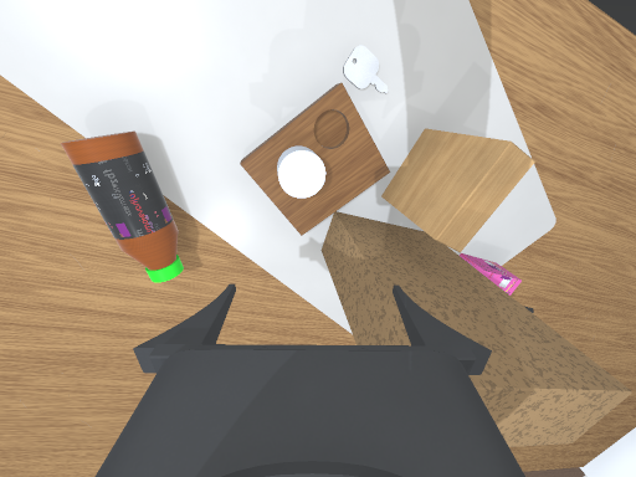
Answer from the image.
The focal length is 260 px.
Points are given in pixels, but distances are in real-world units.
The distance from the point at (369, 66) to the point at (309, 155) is 9.8cm.
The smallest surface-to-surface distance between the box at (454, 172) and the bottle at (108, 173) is 20.8cm.
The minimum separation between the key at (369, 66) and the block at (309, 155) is 0.9cm.
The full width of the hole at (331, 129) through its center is 3.2cm.
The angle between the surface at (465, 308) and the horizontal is 90°.
